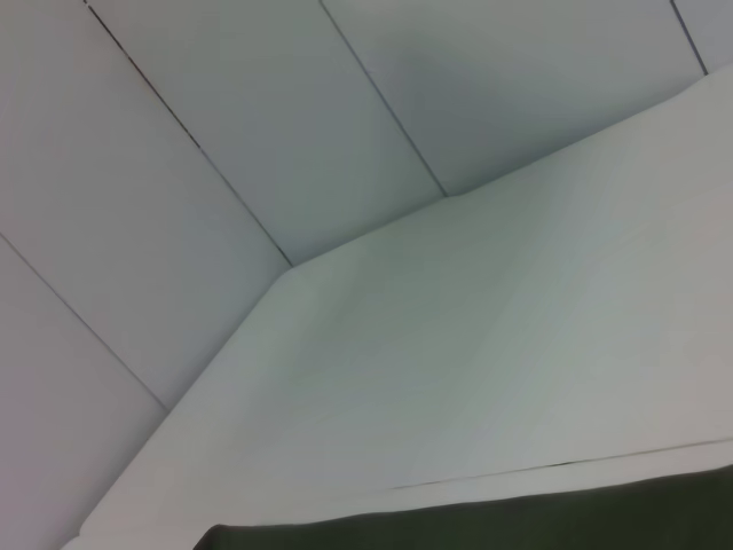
Compared with point [469, 204], is point [633, 457] closer to the camera? Return a boolean.
Answer:
true
Estimate the distance between the camera and point [308, 260]. [millimetres] Number only.
Answer:
1274
depth of point [222, 226]
[millimetres] Number only.
Answer:
1216
Need the farther of point [207, 140] and point [76, 369] from the camera.
Answer:
point [207, 140]
